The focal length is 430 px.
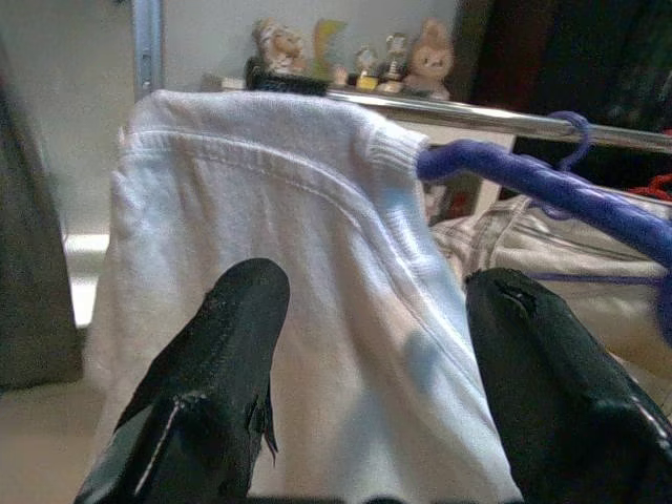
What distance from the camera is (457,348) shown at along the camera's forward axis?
4.48 inches

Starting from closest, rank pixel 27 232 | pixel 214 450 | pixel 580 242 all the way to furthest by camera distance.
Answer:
pixel 214 450 → pixel 580 242 → pixel 27 232

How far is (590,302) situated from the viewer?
51.1 cm

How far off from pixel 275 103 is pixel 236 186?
30 millimetres

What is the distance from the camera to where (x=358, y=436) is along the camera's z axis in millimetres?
128

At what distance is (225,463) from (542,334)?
54 mm

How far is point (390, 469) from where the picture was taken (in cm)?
12.4

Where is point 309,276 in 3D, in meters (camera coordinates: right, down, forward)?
(-0.010, 0.006, 0.129)

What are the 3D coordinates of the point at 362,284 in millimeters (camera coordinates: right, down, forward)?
(6, 8, 123)

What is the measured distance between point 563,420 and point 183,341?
0.060m

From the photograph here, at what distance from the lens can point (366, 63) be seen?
44.77 inches

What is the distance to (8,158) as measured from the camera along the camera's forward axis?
891 millimetres

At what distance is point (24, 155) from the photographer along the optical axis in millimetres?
908

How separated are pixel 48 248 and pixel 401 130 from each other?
43.66 inches

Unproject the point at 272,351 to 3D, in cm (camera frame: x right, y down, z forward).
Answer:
(-1.5, 2.0, 9.1)

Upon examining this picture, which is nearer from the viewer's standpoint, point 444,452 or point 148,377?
point 148,377

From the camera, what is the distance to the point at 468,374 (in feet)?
0.367

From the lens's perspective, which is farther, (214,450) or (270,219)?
(270,219)

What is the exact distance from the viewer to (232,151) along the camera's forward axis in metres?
0.142

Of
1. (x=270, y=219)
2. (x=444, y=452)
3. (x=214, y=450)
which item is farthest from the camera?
(x=270, y=219)

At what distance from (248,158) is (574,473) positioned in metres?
0.120

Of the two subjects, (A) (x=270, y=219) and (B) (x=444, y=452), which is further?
(A) (x=270, y=219)

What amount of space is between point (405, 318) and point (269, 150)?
0.068 metres
